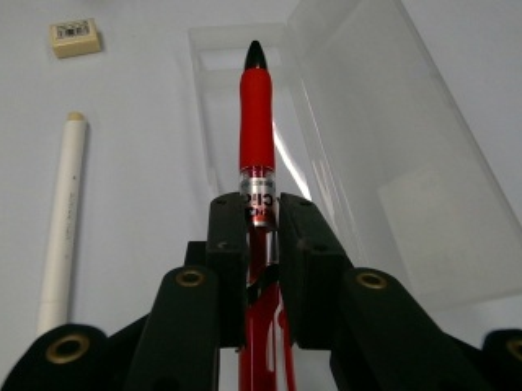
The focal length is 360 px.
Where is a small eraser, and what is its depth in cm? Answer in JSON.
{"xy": [74, 39], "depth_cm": 25.1}
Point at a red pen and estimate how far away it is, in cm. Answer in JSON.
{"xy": [266, 375], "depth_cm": 8.4}
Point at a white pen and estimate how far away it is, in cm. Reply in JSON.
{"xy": [53, 313], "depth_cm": 17.5}
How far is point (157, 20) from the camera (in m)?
0.280
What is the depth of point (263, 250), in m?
0.095
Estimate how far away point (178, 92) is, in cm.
25.0
